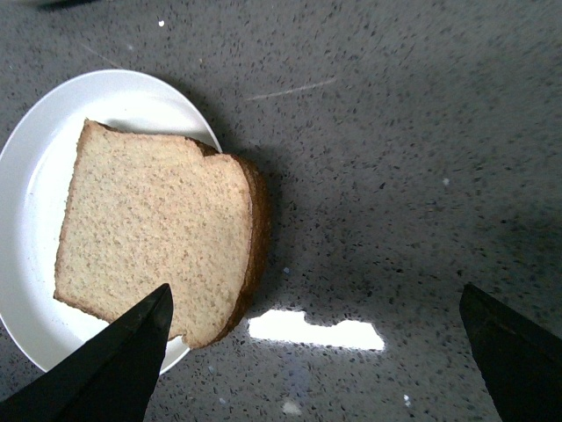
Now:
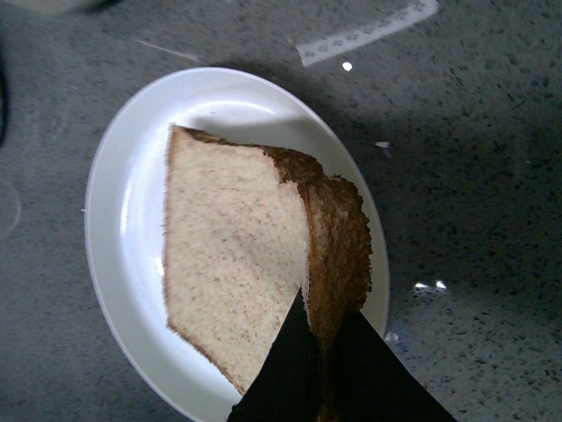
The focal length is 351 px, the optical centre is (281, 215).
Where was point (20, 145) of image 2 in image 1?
out of view
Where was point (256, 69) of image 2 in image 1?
[172, 77]
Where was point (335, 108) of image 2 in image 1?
[224, 112]
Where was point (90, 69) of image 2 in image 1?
[30, 54]
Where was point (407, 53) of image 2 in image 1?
[277, 81]
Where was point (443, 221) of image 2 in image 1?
[288, 200]
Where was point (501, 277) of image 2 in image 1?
[321, 244]
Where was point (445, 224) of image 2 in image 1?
[289, 203]
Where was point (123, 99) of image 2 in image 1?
[56, 84]
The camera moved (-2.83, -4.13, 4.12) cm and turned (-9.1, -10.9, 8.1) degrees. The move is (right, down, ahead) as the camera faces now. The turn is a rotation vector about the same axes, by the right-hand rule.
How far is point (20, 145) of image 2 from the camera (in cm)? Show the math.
Same point in image 1: out of view, so can't triangulate
Depth by eye ~ 28.1 cm
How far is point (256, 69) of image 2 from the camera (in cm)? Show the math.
Same point in image 1: (172, 77)
Lens distortion: small
Without the rotation = (172, 77) rotated by (9.1, 10.9, -8.1) degrees = (214, 29)
Parallax in x = 214 - 256 = -42 px
Pixels from centre = 214 - 281 = -67 px
Depth = (focal length * move right - pixels from centre * move ahead) / parallax = (351 * (-2.83) - (-67) * 4.12) / (-42) = (-993.33 - (-276.04)) / (-42) = -717.29 / (-42) = 17.1 cm
